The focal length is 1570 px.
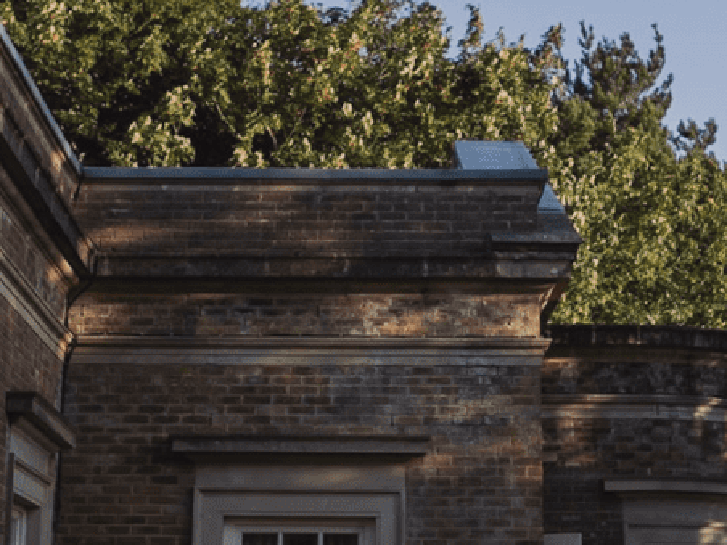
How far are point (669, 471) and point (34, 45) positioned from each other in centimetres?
1152

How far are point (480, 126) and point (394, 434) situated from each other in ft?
45.2

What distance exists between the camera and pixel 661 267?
25.6 meters

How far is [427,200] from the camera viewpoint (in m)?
11.2

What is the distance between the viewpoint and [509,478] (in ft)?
34.6

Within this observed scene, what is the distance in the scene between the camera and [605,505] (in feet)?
42.8

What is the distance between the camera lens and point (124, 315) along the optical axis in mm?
10944

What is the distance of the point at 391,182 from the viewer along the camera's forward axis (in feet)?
36.9

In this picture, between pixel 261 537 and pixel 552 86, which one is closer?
pixel 261 537

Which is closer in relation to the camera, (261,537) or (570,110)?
(261,537)

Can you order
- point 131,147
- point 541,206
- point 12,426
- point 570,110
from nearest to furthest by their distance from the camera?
1. point 12,426
2. point 541,206
3. point 131,147
4. point 570,110

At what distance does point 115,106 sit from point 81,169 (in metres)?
12.1

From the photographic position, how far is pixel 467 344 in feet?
35.0

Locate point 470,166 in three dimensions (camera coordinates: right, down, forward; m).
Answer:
(0.81, -0.80, 11.72)

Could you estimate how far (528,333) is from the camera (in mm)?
10736

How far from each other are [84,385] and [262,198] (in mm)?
1817

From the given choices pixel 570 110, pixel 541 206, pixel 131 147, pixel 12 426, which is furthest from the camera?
pixel 570 110

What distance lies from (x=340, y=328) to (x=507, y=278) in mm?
1196

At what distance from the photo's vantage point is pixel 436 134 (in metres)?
23.9

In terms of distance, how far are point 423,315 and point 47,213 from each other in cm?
270

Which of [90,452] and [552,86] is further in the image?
[552,86]

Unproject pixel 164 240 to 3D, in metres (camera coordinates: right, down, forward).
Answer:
(-1.41, -0.23, 11.16)

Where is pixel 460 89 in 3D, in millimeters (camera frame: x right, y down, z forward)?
(1572, -2949, 25107)
